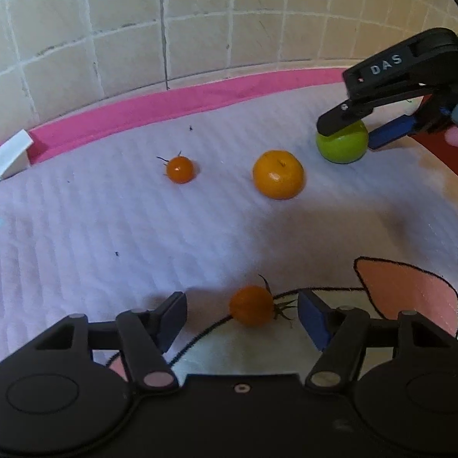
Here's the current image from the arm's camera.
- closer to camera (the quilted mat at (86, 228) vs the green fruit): the quilted mat
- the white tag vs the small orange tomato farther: the white tag
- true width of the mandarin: 40 mm
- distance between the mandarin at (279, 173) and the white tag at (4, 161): 242 mm
